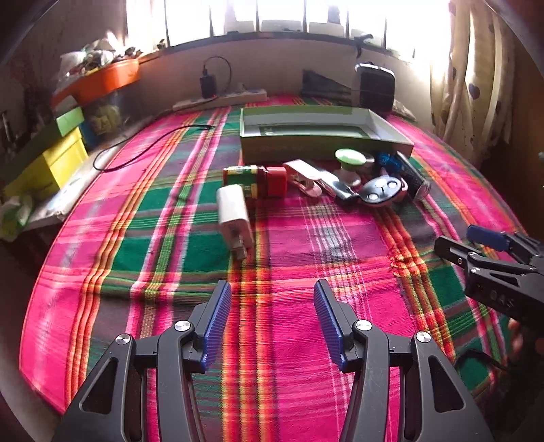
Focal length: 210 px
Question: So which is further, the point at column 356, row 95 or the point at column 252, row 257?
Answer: the point at column 356, row 95

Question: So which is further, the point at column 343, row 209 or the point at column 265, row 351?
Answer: the point at column 343, row 209

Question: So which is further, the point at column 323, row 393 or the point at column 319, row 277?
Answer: the point at column 319, row 277

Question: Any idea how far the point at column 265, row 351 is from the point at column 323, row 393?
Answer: roughly 4.4 cm

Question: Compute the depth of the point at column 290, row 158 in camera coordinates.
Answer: roughly 24.0 cm

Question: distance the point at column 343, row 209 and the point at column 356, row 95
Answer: roughly 40.8 cm

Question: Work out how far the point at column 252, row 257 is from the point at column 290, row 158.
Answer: roughly 14.1 cm

